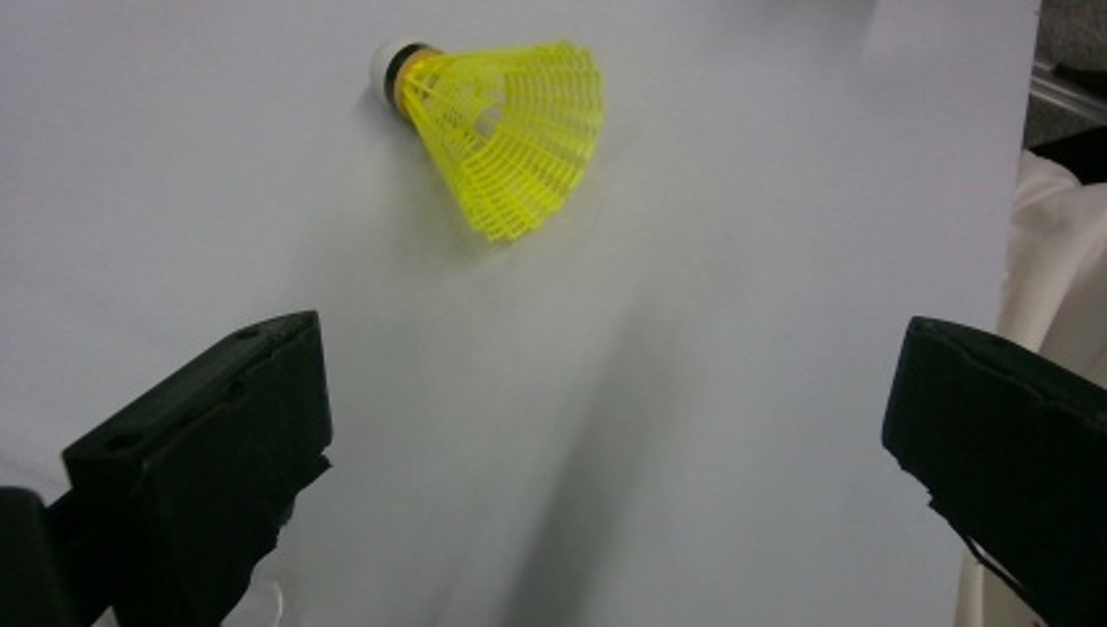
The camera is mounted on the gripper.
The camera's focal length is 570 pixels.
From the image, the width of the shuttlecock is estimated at 2.4 in.
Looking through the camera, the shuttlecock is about 8.1 in away.
